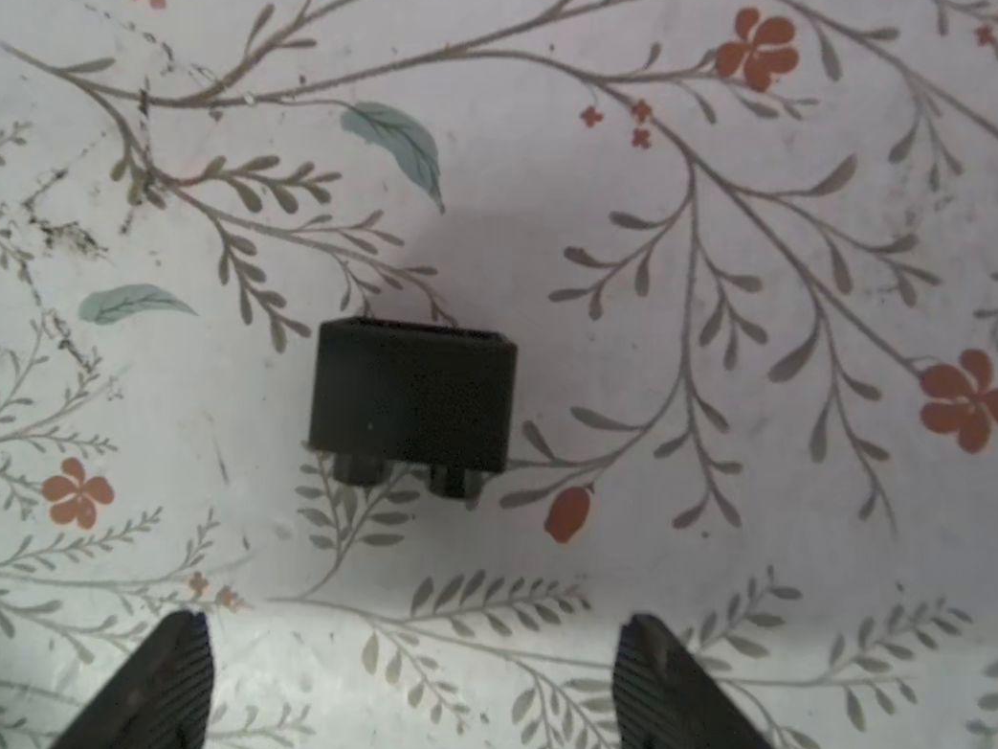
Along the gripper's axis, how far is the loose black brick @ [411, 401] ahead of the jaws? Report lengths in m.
0.024
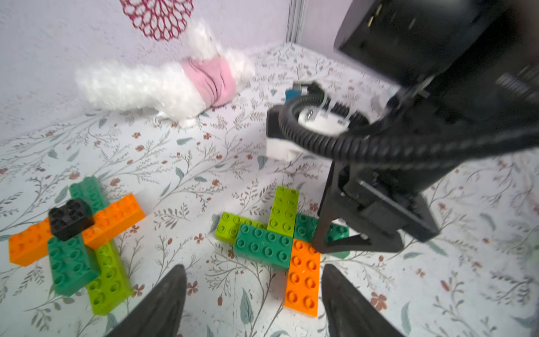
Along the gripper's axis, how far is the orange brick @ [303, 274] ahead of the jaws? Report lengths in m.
0.070
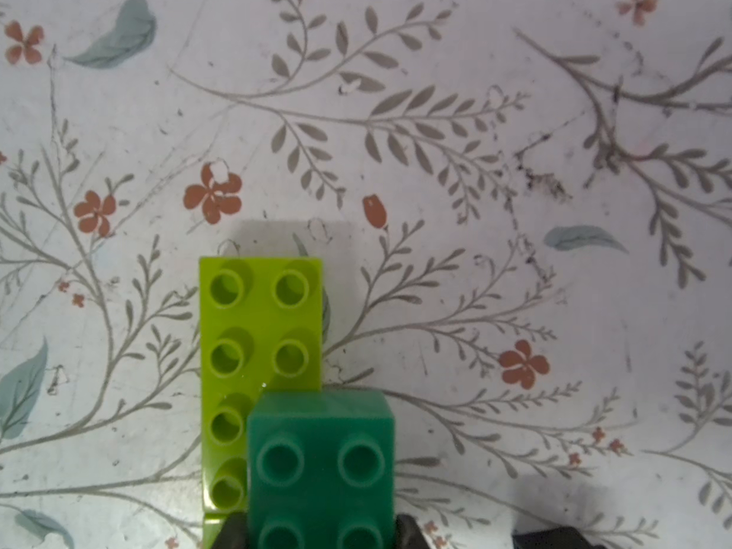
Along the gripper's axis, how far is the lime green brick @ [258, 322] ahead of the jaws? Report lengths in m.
0.030
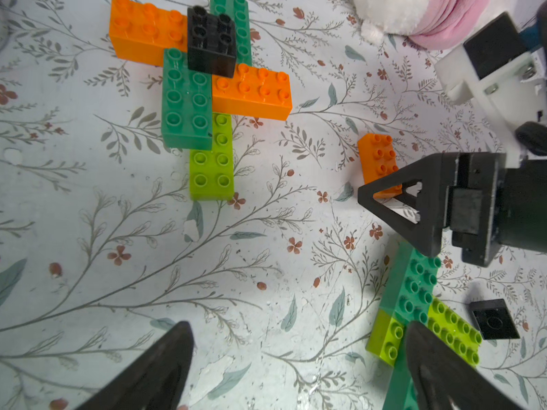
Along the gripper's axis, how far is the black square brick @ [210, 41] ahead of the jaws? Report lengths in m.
0.135
